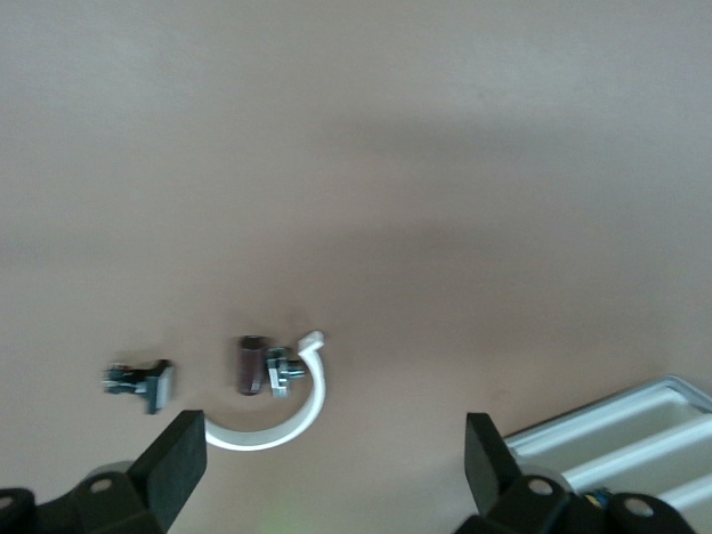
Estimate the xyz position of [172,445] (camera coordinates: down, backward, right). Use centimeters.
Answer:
(5.1, -12.5, -5.2)

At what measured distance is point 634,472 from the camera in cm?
56.7

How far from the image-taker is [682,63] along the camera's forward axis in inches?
18.50

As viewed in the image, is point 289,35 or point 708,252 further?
point 708,252

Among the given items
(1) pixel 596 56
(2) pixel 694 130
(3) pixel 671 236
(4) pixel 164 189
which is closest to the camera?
(4) pixel 164 189

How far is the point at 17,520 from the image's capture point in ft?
0.309

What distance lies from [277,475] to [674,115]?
644 mm

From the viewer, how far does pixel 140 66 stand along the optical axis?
0.382 metres

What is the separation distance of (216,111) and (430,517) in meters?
0.626

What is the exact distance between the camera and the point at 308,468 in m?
0.578

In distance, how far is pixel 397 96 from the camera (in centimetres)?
43.0

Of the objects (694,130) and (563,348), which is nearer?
(694,130)

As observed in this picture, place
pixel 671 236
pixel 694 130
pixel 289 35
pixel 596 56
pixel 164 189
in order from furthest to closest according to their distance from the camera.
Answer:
pixel 671 236
pixel 694 130
pixel 596 56
pixel 164 189
pixel 289 35

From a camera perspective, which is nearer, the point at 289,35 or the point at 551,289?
the point at 289,35

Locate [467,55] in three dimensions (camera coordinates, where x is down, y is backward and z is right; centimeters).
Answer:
(-20.6, -42.7, 10.8)

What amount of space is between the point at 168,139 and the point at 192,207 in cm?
6.5

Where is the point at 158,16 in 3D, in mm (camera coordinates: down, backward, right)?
(-210, -371, -166)

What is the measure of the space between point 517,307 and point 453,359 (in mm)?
103

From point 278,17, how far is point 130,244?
254 mm

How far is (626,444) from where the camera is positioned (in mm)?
607

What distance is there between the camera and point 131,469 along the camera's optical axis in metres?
0.119

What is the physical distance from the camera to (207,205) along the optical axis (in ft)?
1.425

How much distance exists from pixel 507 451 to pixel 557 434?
57.5 cm
